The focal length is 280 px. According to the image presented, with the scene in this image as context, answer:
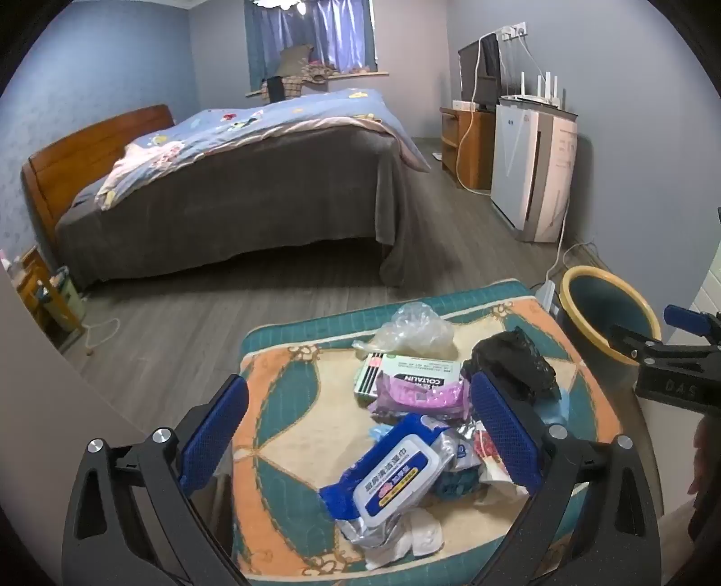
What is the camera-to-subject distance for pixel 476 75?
1.066 m

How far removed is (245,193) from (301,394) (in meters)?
0.677

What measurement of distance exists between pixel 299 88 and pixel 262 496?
338.9cm

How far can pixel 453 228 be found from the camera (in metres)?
1.147

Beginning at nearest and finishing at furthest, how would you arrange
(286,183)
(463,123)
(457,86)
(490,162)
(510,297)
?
(510,297)
(286,183)
(463,123)
(490,162)
(457,86)

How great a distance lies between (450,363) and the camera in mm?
340

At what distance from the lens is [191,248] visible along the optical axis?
0.893 m

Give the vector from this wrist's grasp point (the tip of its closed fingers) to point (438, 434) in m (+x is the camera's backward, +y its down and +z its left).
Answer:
(-0.103, 0.095, -0.074)

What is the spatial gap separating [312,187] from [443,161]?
1.434 meters

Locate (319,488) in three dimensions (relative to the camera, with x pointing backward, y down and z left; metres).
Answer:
(-0.255, 0.213, 0.047)

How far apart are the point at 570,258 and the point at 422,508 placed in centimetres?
115.4

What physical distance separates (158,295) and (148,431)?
2.145 ft

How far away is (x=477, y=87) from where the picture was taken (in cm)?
110.5

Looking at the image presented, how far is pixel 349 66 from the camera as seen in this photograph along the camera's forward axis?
2413 mm

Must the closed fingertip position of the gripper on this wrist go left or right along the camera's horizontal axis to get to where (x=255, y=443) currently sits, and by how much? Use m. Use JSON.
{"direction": "left", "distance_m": 0.132}

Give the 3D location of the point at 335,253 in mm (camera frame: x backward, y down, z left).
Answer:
(-1048, -168, 95)

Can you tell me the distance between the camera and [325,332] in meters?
0.425

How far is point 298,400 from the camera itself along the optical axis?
34.7 centimetres

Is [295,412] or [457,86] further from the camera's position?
[457,86]

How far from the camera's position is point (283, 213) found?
0.798 m

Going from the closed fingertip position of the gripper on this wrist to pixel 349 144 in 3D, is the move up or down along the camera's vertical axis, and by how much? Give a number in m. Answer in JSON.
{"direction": "up", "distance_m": 0.452}

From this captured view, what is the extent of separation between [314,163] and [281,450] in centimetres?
70.5

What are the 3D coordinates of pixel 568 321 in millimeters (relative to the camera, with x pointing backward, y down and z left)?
(-379, 41, -357)

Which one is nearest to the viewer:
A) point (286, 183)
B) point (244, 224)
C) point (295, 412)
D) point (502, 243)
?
point (295, 412)

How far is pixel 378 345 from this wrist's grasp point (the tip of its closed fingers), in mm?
259

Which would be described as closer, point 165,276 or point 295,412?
point 295,412

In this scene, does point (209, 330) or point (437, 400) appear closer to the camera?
point (437, 400)
